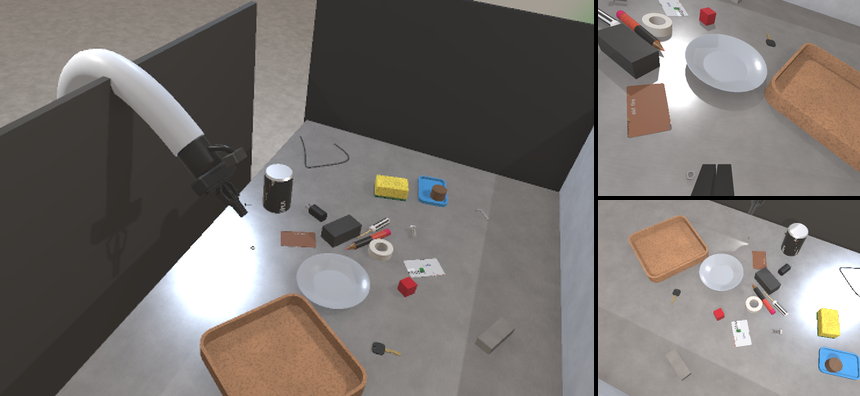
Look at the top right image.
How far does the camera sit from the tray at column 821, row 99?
around 348 mm
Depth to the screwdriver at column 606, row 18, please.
around 304 mm
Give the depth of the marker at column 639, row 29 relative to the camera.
around 310 mm
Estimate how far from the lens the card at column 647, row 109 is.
around 236 mm
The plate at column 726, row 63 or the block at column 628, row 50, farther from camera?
the plate
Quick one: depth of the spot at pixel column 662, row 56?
around 307 mm
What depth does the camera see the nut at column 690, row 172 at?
around 200 mm
